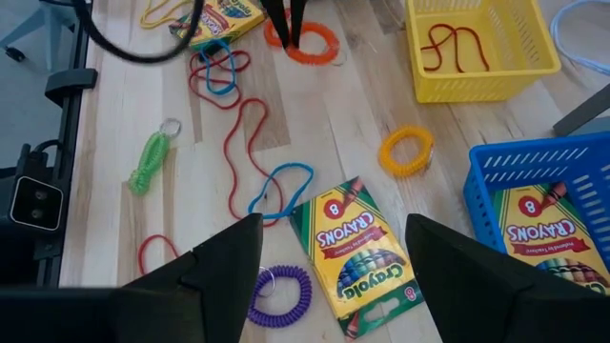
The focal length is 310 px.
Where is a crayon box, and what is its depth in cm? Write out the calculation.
Location: (355, 252)
Edge pixels: (324, 192), (388, 321)
Apparent size = √((388 − 324)² + (321 − 192)²) = 144 px
Physical size ≈ 11.5 cm
Distance from the camera = focal length × physical size / apparent size = 310 × 11.5 / 144 = 24.8 cm
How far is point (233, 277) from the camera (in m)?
0.076
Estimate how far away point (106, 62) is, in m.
0.386
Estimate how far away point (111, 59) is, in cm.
38.8
